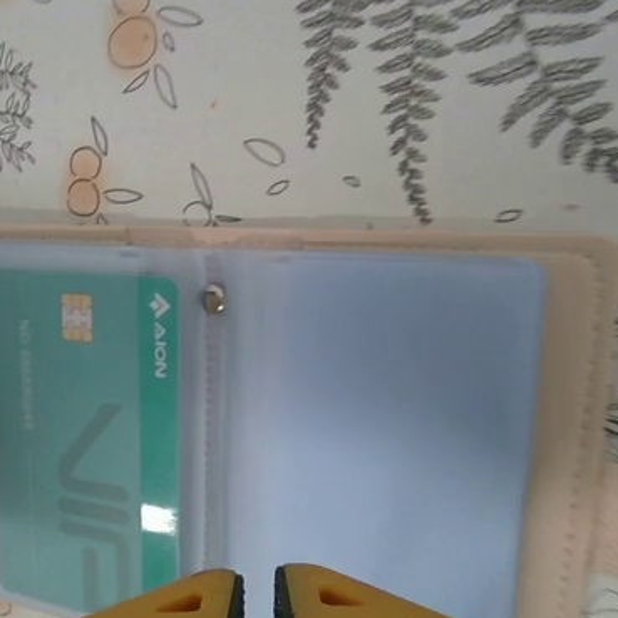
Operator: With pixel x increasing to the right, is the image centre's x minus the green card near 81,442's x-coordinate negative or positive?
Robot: Positive.
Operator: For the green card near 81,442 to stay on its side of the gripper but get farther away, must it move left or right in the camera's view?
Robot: Left.
